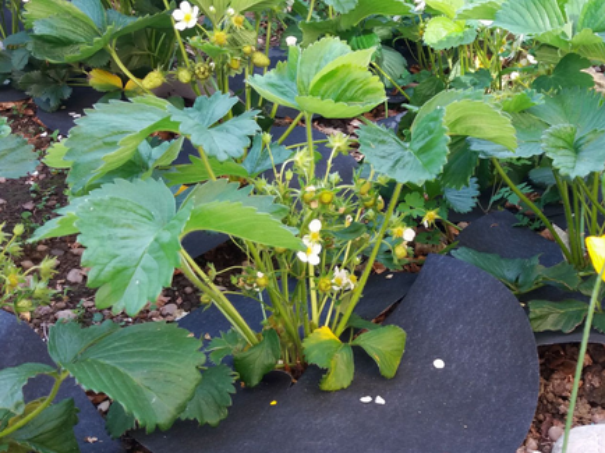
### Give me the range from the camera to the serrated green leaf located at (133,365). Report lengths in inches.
34.2 in.

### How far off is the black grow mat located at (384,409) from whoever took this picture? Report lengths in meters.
1.009 m.

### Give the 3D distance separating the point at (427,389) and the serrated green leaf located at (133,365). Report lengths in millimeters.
285 mm.

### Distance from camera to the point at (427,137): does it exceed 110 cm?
No.

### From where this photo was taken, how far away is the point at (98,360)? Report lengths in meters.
0.863 m.

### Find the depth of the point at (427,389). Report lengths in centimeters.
103.2 cm.

